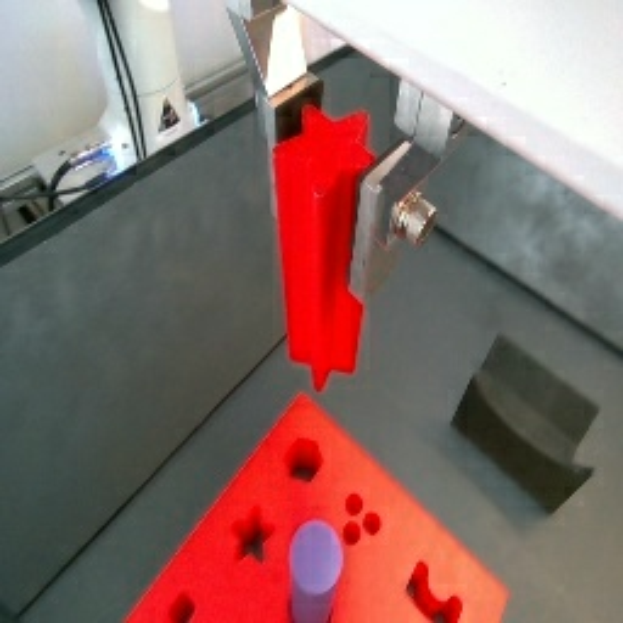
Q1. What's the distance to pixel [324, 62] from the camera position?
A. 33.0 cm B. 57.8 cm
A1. B

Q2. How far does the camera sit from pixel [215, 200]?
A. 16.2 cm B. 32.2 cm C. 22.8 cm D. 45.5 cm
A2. D

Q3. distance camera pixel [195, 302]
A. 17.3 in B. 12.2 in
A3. A

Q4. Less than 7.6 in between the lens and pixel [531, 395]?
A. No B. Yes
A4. A

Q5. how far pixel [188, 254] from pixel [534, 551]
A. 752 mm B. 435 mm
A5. B

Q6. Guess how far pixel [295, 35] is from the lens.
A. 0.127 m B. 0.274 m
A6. A

